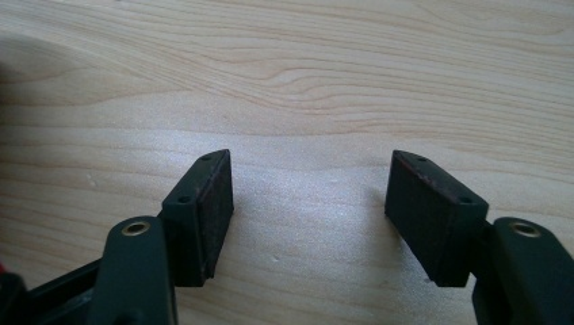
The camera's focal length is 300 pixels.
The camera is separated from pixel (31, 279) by 97 mm.
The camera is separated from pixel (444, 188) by 72 mm.
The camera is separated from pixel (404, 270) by 101 mm.
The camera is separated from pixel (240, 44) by 151 mm.
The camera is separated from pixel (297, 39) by 152 mm.
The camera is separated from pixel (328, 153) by 122 mm.
